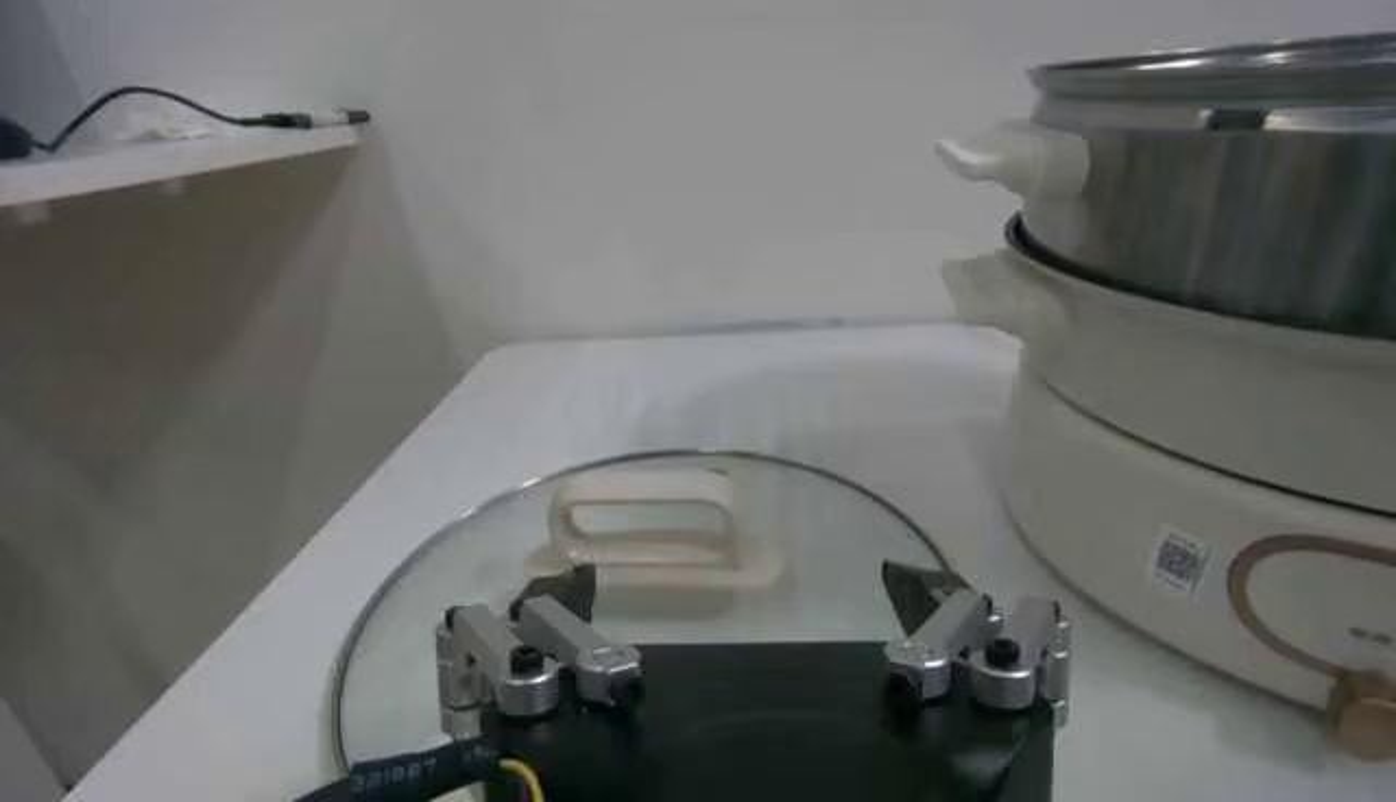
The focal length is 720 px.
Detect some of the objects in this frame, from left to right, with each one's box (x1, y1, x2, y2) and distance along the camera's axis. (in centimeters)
- glass pot lid: [329, 451, 947, 767], 32.4 cm
- stainless steel steamer pot: [938, 33, 1396, 340], 20.9 cm
- white electric cooker: [938, 35, 1396, 761], 23.2 cm
- glass pot lid: [1030, 33, 1396, 107], 18.6 cm

